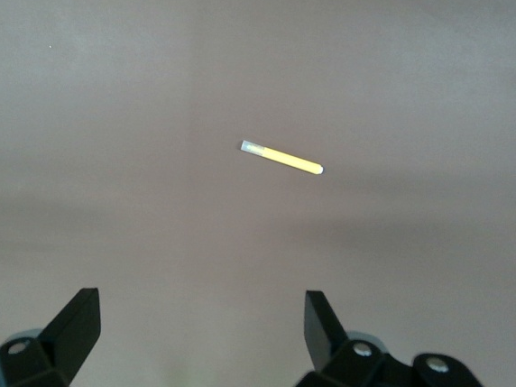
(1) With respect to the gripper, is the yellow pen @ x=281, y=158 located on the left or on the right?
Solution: Right.
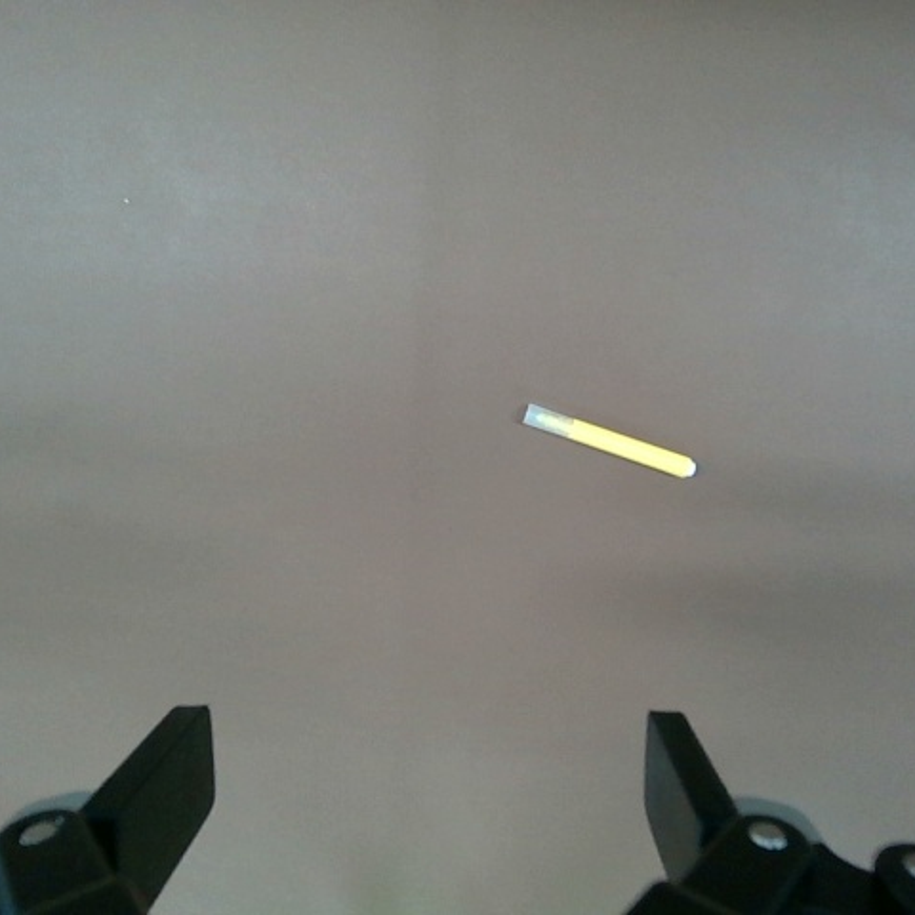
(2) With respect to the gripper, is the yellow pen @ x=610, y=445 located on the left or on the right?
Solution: Right.
